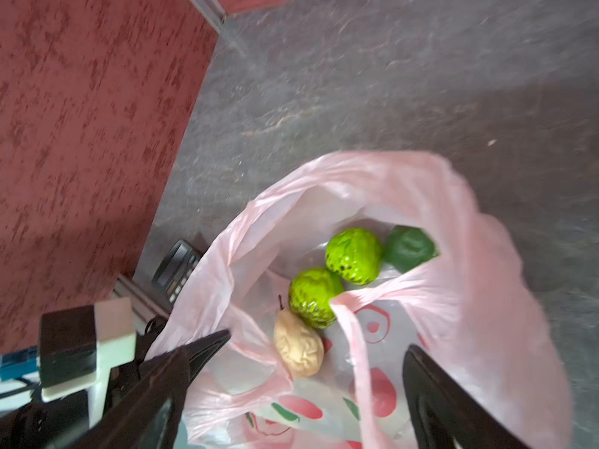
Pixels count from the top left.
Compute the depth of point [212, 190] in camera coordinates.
The depth of point [212, 190] is 0.563m.
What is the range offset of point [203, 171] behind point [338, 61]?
Seen from the camera, point [203, 171] lies further off than point [338, 61] by about 0.125m.
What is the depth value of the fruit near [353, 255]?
The fruit near [353, 255] sits 0.317m from the camera.
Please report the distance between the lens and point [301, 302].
From where the picture was taken, point [301, 302] is about 0.333m away.
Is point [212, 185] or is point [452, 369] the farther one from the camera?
Of point [212, 185] and point [452, 369], the one farther from the camera is point [212, 185].
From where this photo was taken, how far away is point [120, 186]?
Point [120, 186] appears at a camera distance of 0.624m.
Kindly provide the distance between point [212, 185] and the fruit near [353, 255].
The fruit near [353, 255] lies at a distance from point [212, 185] of about 0.383m.
